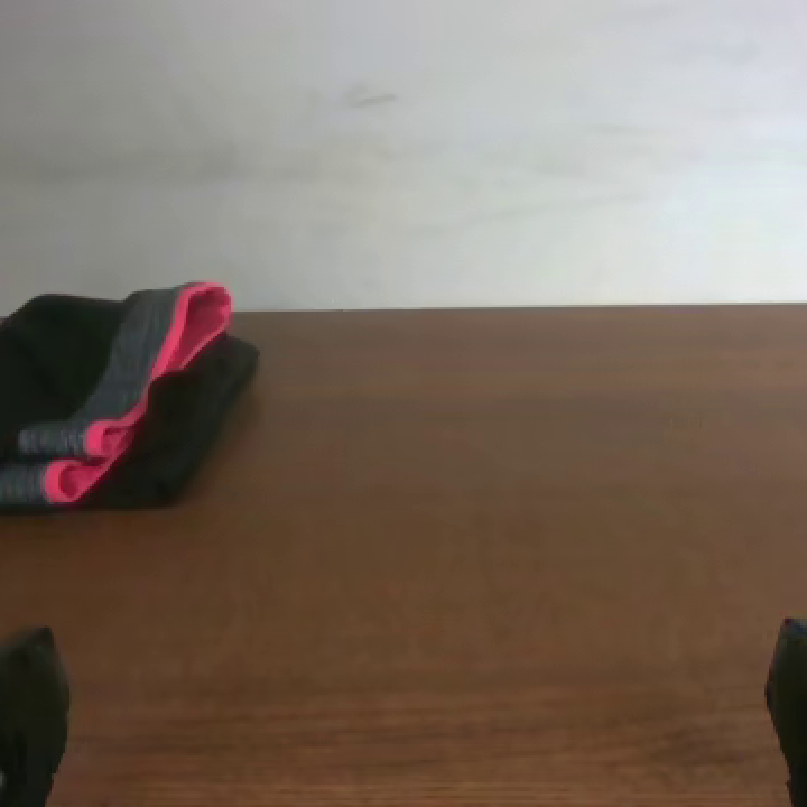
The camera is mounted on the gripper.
distance, fingertips to the cloth located at 14,433:
37.9cm
